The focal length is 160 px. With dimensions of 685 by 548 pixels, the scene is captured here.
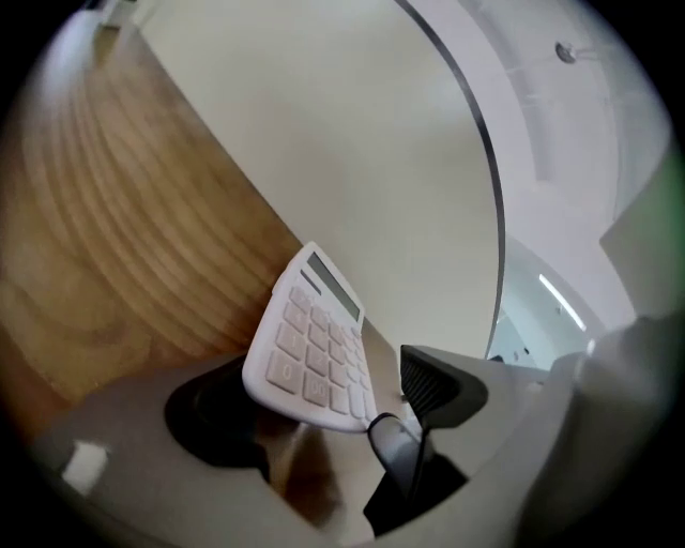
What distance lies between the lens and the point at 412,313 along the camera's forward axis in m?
0.266

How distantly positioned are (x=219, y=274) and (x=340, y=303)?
0.107 m

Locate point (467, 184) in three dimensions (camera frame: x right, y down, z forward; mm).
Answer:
(142, -99, 141)

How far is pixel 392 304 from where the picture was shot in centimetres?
25.4

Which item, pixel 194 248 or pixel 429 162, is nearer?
pixel 194 248

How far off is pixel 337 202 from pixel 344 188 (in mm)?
16

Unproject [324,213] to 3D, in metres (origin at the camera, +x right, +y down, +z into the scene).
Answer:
(-0.018, -0.066, 0.175)

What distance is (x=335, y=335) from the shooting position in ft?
0.416

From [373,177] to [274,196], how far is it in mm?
109

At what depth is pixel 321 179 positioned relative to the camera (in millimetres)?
153

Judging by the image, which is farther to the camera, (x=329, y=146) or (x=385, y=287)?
(x=385, y=287)

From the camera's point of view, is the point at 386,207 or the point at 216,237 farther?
the point at 386,207

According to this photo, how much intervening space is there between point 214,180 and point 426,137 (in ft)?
0.671

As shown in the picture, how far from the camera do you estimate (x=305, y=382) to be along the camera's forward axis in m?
0.082

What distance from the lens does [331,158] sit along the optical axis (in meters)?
0.141

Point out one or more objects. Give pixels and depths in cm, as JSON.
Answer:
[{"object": "calculator", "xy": [311, 348], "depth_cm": 10.1}]

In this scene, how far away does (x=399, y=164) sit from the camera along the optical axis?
0.139 m

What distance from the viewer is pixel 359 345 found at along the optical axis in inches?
5.69
